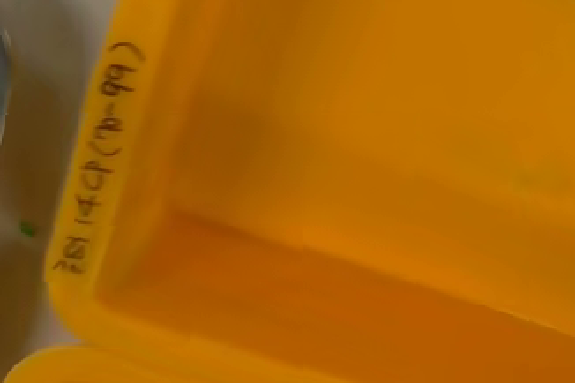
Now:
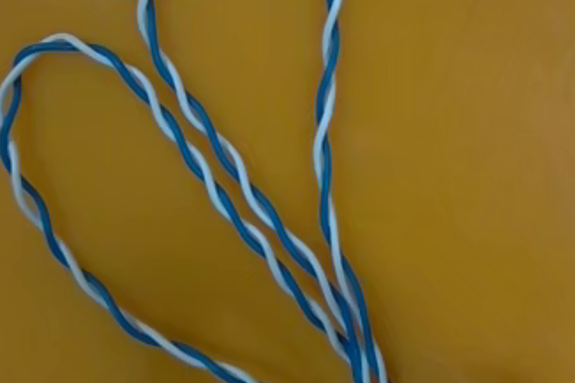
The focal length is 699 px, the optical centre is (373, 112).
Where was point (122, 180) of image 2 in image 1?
out of view
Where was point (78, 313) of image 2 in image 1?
out of view
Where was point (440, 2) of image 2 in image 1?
out of view
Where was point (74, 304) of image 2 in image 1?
out of view
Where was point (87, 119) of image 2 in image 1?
out of view
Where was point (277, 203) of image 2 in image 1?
out of view
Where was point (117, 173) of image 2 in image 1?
out of view
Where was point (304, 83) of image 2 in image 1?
out of view
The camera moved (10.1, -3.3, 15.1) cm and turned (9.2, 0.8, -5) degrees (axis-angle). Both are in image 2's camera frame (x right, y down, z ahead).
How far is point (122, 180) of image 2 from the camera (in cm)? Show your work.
Match in image 1: out of view, so can't triangulate
Estimated depth ≈ 10.4 cm
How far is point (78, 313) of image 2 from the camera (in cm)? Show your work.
Match in image 1: out of view, so can't triangulate
Estimated depth ≈ 10.7 cm
